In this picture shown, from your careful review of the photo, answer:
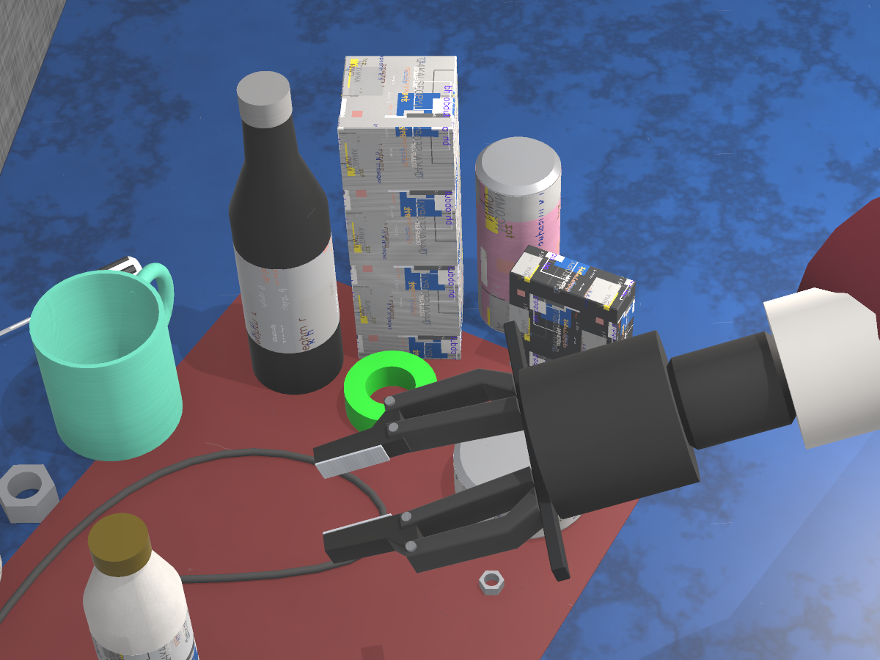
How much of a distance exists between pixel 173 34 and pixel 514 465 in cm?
52.6

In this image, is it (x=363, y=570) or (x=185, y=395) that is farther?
(x=185, y=395)

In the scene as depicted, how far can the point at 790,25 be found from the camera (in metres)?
1.472

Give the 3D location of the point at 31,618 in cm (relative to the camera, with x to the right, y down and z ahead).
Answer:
(-23.9, 16.9, 112.2)

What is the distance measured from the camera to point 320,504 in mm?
1172

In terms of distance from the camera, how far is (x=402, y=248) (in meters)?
1.174

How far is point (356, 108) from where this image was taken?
1.114 meters

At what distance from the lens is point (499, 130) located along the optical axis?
4.594 ft

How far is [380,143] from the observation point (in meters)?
1.111

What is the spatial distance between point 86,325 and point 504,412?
44.1 centimetres

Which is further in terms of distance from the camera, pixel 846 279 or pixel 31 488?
pixel 31 488

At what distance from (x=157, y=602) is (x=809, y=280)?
37.2 centimetres

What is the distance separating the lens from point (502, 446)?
115.3cm

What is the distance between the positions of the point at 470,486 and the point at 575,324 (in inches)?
4.93

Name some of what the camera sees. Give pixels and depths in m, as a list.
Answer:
- box [567, 305]: 1.174 m

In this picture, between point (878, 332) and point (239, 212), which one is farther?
point (239, 212)

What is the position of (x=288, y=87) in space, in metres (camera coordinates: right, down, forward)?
(-0.085, -0.137, 1.082)

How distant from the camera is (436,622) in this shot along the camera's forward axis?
3.646ft
